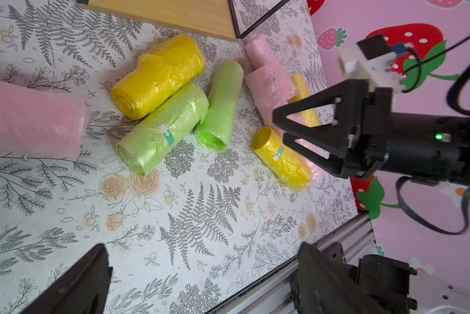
Query: Does the labelled yellow roll @ (x=281, y=157) appear on the right-hand side relative to the gripper?
Result: yes
Query: Quick one: fingertip distance to the plain green roll @ (x=220, y=106)? (Unit: inches) Roughly is fine.
Result: 10 in
Query: is the labelled green roll @ (x=164, y=128) on the gripper's right side
Result: no
Query: How far does the hand have to reach forward to get level with the labelled yellow roll @ (x=281, y=157)? (Unit: inches) Roughly is fine.
Result: 10 in
